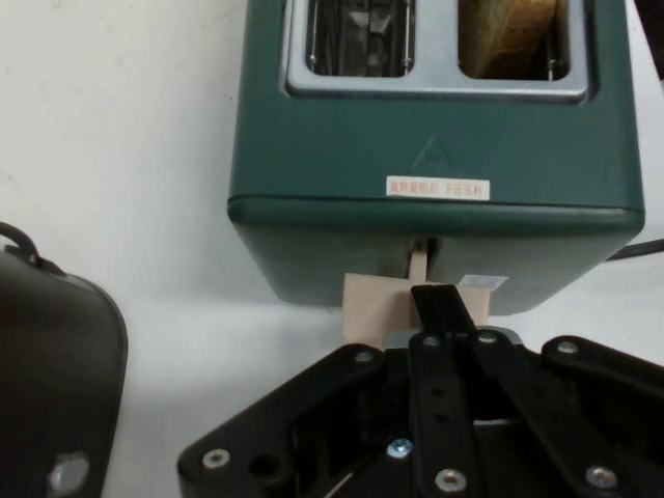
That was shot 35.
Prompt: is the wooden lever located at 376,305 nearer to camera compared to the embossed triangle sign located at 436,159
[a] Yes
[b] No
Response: [b] No

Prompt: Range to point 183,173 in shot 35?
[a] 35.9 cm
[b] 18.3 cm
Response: [a] 35.9 cm

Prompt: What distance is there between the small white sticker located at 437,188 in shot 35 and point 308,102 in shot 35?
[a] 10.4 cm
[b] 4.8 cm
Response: [b] 4.8 cm

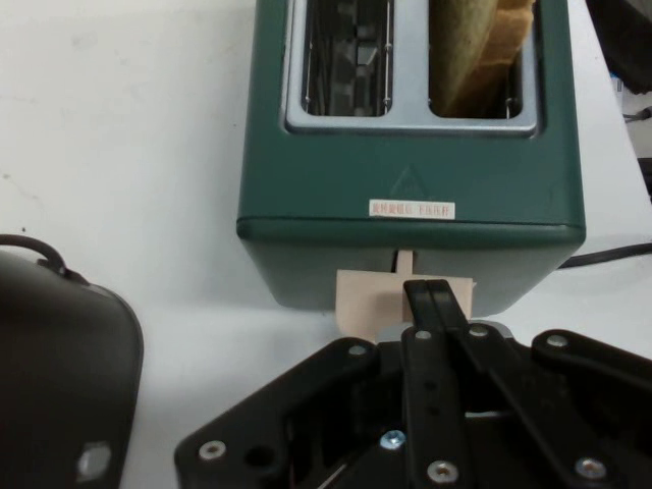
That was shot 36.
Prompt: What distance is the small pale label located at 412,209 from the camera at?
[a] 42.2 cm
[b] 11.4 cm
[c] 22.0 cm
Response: [c] 22.0 cm

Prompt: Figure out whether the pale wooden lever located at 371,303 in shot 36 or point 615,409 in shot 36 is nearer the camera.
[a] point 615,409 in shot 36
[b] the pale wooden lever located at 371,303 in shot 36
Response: [a] point 615,409 in shot 36

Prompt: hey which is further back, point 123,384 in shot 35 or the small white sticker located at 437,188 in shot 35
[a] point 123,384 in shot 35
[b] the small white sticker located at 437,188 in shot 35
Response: [a] point 123,384 in shot 35

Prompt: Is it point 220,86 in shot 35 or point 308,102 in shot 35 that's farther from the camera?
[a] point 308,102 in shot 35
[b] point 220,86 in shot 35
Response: [b] point 220,86 in shot 35

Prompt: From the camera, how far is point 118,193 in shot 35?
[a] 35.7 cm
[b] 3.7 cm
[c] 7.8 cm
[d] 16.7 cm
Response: [a] 35.7 cm

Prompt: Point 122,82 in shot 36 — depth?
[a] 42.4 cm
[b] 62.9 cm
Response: [a] 42.4 cm

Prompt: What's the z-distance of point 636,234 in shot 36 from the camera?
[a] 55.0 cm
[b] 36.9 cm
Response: [b] 36.9 cm

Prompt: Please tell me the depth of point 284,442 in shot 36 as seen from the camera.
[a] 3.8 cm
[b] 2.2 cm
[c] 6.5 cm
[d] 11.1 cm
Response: [d] 11.1 cm

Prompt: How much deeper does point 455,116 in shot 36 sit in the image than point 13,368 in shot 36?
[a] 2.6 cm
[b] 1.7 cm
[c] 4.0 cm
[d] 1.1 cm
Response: [c] 4.0 cm

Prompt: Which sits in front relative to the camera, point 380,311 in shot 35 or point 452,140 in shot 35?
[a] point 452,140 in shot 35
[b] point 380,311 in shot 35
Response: [a] point 452,140 in shot 35

